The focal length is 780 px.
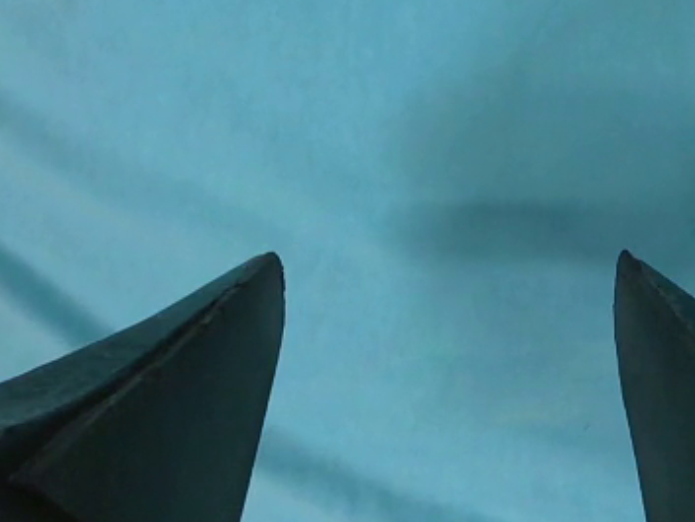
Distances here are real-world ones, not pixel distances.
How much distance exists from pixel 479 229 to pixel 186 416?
92mm

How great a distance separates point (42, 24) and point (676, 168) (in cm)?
15.8

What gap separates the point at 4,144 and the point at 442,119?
0.12m

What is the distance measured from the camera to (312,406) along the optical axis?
21.8 centimetres

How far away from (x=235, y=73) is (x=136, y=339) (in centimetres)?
9.6

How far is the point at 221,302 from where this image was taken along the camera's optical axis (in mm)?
122

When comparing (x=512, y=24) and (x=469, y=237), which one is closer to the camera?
(x=512, y=24)

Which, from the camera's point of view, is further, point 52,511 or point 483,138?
point 483,138

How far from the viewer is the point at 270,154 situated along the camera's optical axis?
192 mm

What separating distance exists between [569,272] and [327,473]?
9.4 cm

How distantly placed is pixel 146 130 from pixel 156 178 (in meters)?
0.01

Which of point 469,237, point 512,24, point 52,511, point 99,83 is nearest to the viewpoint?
point 52,511

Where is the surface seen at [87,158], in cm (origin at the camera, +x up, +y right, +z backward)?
(2.7, -6.7, -21.3)

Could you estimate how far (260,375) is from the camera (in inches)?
5.58

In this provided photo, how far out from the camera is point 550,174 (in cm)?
16.6

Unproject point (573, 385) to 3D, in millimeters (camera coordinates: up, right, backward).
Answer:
(-30, 55, -185)

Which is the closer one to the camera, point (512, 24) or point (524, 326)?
point (512, 24)

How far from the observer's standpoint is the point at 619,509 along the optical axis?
195 millimetres

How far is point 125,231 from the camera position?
218 mm

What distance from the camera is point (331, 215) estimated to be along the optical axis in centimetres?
19.2

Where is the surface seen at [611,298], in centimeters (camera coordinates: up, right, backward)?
(-0.9, 6.0, -17.2)

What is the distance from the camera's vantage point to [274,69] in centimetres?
18.2

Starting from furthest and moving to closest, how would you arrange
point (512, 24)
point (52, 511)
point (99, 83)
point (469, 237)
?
point (99, 83) > point (469, 237) > point (512, 24) > point (52, 511)
